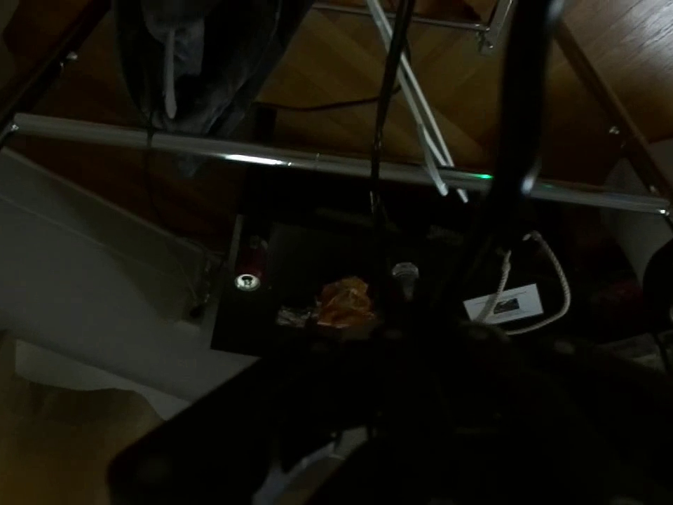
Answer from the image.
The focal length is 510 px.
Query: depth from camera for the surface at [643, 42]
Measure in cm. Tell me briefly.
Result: Approximately 131 centimetres.
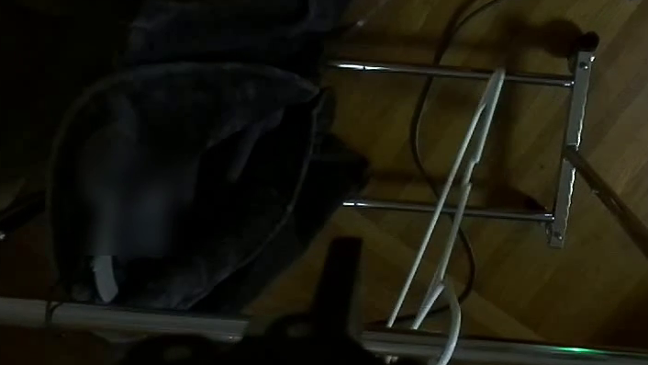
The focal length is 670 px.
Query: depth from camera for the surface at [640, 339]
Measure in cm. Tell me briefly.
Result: Approximately 137 centimetres.
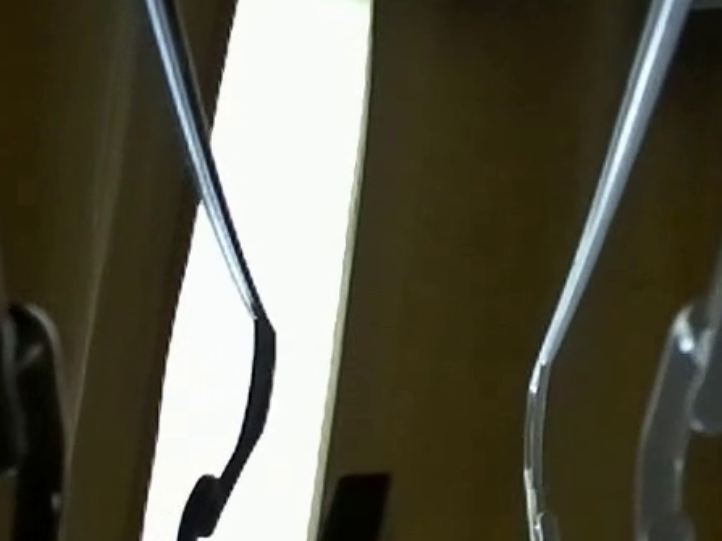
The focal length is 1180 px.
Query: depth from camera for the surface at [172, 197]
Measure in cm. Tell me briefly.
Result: Approximately 120 centimetres.
